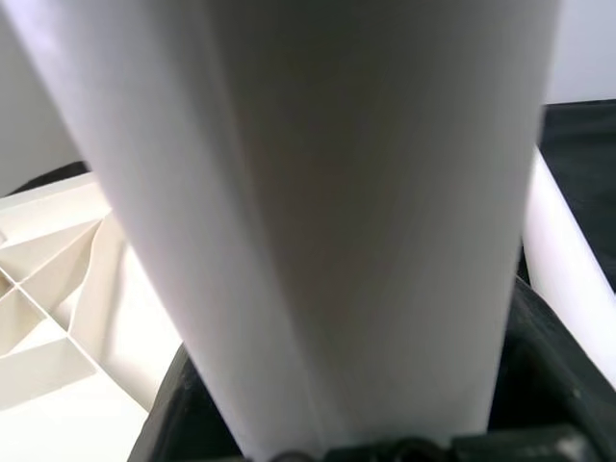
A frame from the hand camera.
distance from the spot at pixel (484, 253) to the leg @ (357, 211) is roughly 0.02 m
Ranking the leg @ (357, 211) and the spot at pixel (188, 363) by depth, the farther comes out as the spot at pixel (188, 363).
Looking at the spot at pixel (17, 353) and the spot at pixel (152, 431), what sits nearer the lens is the spot at pixel (152, 431).
